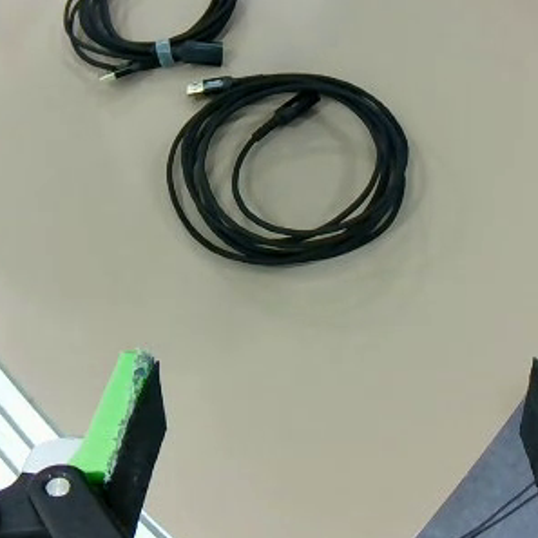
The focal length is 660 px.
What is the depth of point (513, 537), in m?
1.033
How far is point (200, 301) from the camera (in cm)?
43.0
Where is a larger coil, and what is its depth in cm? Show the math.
Pixel: (189, 185)
Edge pixels: (167, 170), (406, 170)
Span in the image = 406 - 167 = 239 px
Real span: about 17.1 cm
Distance from the camera = focal length * real span / span in the image = 660 * 17.1 / 239 = 47.2 cm
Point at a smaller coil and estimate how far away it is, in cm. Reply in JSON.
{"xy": [87, 9], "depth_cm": 51.1}
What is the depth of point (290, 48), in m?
0.505
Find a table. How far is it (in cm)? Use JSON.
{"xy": [466, 6], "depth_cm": 51.3}
